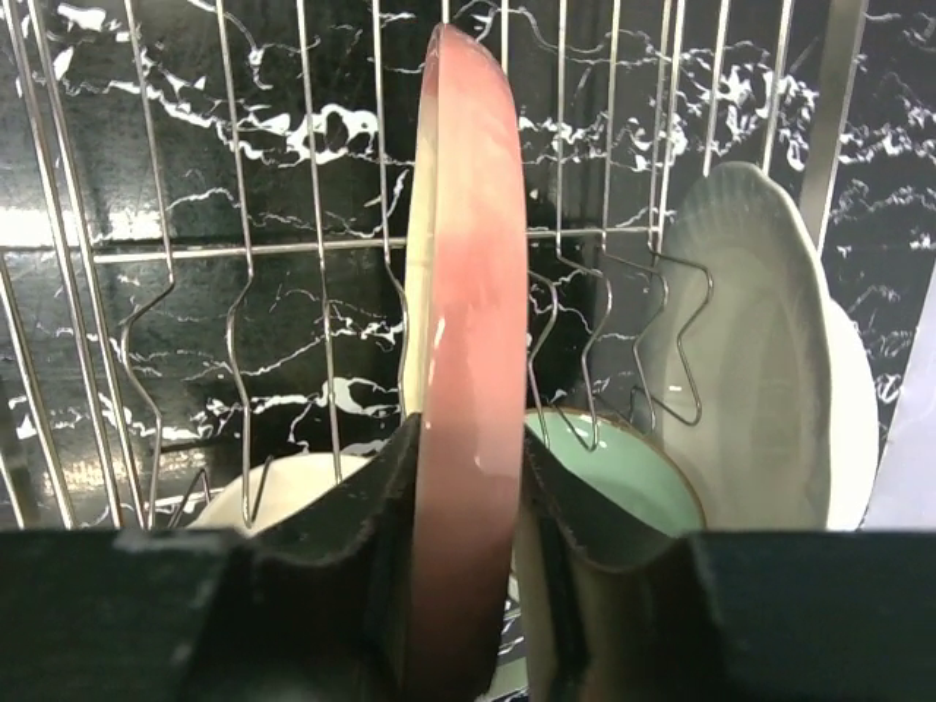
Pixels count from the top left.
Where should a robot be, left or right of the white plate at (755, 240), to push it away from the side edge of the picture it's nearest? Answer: right
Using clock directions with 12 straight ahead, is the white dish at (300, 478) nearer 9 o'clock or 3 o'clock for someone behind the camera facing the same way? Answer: 9 o'clock
